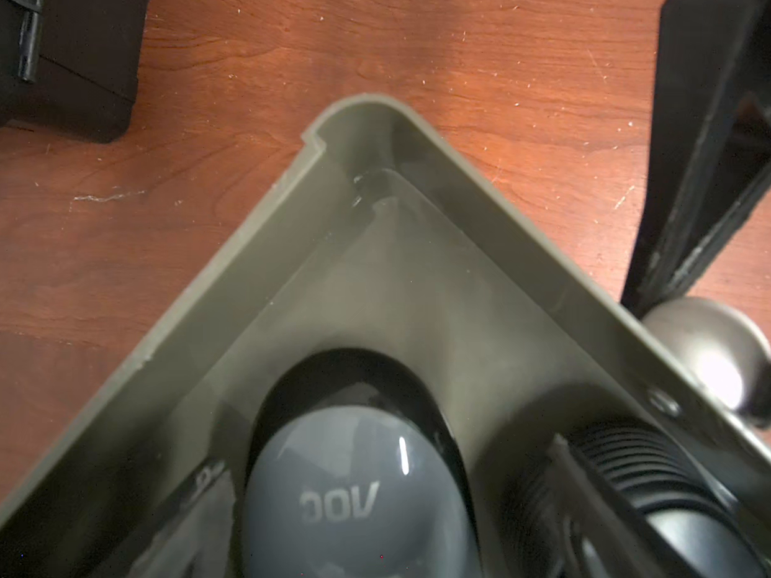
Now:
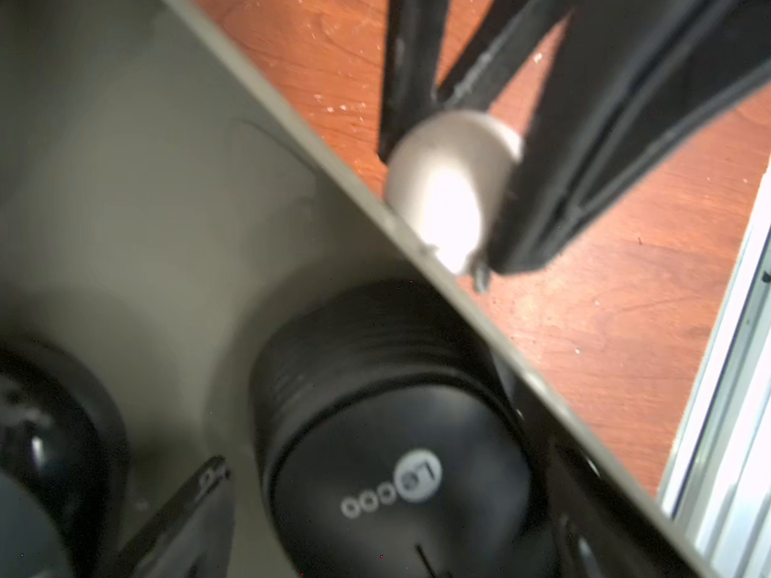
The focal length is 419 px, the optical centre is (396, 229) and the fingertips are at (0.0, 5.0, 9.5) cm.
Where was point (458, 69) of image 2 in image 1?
[679, 260]
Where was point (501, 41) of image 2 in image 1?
[708, 239]
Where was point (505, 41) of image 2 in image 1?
[711, 239]
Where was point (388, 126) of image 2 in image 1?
[637, 303]
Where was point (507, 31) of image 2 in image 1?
[713, 232]
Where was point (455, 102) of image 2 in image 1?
[675, 283]
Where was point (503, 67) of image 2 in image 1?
[709, 256]
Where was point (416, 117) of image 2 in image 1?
[657, 299]
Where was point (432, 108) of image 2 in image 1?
[666, 292]
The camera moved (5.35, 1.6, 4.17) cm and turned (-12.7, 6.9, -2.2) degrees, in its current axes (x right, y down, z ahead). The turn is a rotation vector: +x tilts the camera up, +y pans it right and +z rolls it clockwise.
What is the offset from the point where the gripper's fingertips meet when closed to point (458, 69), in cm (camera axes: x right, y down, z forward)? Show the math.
Match in image 1: (679, 260)
Lens distortion: small
Corrected for the turn = (679, 260) rotated by (12.7, -6.9, 2.2) degrees = (612, 177)
Shift in x = 612 - 458 = 154 px
Pixels from centre = 612 - 396 = 216 px
Depth = (focal length * move right - pixels from centre * move ahead) / shift = (419 * 5.35 - 216 * 4.17) / 154 = (2241.65 - 900.72) / 154 = 1340.93 / 154 = 8.7 cm
Right of the camera ~ 1.3 cm
Down from the camera ~ -3.1 cm
From the fingertips = (right, down, depth) - fingertips = (1.3, -3.1, 8.7) - (0.0, 5.0, 9.5) = (1.3, -8.1, -0.8) cm
Would closing now pinch that exact spot? no
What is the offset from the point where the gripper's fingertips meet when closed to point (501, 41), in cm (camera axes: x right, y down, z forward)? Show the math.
Match in image 1: (708, 239)
Lens distortion: small
Corrected for the turn = (708, 239) rotated by (12.7, -6.9, 2.2) degrees = (641, 158)
Shift in x = 641 - 501 = 140 px
Pixels from centre = 641 - 396 = 245 px
Depth = (focal length * move right - pixels from centre * move ahead) / shift = (419 * 5.35 - 245 * 4.17) / 140 = (2241.65 - 1021.65) / 140 = 1220 / 140 = 8.7 cm
Right of the camera ~ 2.2 cm
Down from the camera ~ -3.7 cm
From the fingertips = (right, down, depth) - fingertips = (2.2, -3.7, 8.7) - (0.0, 5.0, 9.5) = (2.2, -8.7, -0.8) cm
Would closing now pinch that exact spot? no
